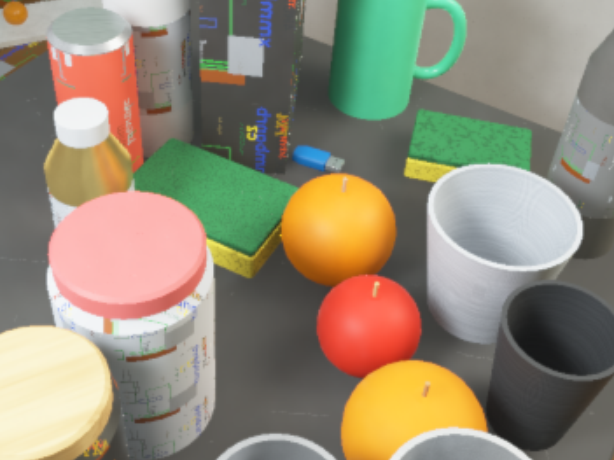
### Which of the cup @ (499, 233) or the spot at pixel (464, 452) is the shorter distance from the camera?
spot at pixel (464, 452)

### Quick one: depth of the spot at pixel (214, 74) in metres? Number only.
0.584

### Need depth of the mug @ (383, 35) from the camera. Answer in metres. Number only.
0.645

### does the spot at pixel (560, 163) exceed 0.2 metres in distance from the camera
Yes.

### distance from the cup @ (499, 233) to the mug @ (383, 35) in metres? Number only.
0.185

